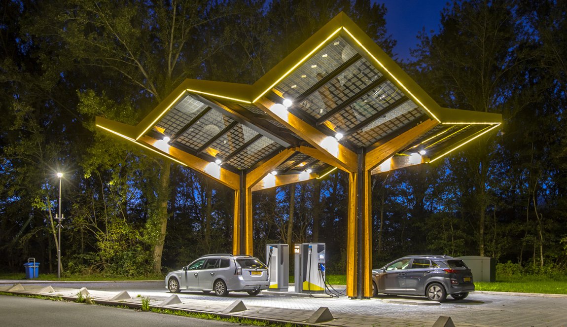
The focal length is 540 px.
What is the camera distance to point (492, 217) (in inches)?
1351

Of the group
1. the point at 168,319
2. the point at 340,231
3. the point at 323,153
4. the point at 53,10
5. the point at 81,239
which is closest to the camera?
the point at 168,319

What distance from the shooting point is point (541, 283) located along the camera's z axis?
81.1 ft

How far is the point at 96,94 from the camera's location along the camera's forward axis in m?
35.0

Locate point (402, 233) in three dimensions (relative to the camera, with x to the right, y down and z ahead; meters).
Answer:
(8.93, 5.27, 40.47)

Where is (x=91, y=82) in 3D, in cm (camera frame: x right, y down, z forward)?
(-1295, -550, 3631)

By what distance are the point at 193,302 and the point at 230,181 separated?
25.6 ft

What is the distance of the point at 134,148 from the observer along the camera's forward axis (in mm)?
31391

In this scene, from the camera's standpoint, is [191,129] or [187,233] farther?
[187,233]

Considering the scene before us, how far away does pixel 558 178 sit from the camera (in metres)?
31.8

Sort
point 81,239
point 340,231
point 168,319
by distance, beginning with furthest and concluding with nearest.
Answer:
point 340,231, point 81,239, point 168,319

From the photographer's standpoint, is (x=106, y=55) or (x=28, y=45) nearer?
(x=106, y=55)

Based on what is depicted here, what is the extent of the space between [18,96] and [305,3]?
19003 mm

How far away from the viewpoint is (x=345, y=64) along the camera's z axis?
45.2 ft

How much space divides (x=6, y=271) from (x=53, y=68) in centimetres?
1690

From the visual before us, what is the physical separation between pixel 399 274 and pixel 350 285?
66.1 inches

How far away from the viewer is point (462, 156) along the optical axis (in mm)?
33062

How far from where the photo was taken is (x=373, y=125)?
53.1ft

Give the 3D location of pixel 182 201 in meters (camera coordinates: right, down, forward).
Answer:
(-8.17, 3.12, 43.53)

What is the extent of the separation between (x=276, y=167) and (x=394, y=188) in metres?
22.3

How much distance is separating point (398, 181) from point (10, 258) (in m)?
29.4

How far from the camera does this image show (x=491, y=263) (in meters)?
23.8
